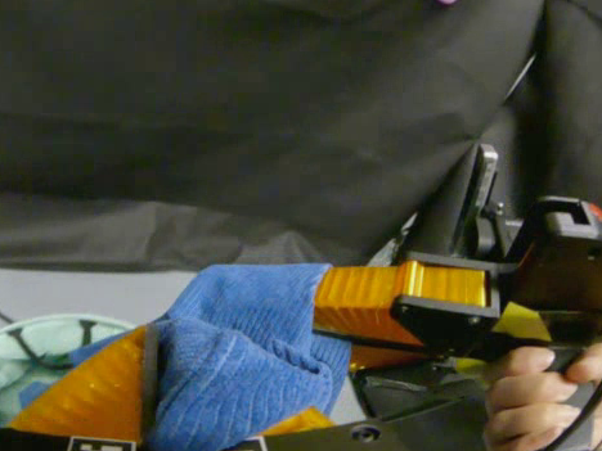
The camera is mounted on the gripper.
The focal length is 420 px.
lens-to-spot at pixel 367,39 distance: 0.624 m
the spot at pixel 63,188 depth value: 0.645 m
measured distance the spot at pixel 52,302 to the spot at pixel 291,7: 0.874 m
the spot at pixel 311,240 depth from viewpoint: 1.115 m
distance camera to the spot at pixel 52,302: 0.831 m
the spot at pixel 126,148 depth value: 0.624 m
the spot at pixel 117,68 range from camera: 0.488 m
